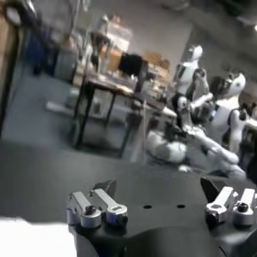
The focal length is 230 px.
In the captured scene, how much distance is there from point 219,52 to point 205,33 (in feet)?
2.470

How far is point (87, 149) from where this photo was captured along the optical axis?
8.359 ft

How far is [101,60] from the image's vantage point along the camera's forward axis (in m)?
4.063

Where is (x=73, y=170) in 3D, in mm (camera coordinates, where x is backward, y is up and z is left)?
(-530, -95, 122)

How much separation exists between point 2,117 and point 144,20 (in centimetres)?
645.3

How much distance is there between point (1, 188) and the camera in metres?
0.407

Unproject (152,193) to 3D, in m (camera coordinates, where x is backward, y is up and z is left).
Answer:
(-0.544, -0.154, -0.057)

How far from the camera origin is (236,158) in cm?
171.9

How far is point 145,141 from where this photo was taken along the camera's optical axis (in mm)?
3140

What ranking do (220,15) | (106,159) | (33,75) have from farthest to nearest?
(220,15), (33,75), (106,159)

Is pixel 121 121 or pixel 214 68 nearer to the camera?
pixel 121 121

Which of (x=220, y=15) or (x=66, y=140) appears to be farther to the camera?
(x=220, y=15)

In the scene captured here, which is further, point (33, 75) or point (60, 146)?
point (33, 75)

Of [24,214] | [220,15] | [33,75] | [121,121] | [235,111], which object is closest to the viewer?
[24,214]

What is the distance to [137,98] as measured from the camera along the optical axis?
5.492 feet

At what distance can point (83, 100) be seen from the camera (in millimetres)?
3910

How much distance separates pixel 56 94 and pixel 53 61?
2.005 metres

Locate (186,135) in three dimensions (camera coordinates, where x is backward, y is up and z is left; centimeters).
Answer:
(-169.4, -5.5, -44.1)

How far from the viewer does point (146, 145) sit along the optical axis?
310.3 cm

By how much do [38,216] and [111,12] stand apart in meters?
7.162

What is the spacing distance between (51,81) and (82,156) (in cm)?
504.3

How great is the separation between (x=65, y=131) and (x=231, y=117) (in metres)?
1.942

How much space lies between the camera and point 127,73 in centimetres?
392.8
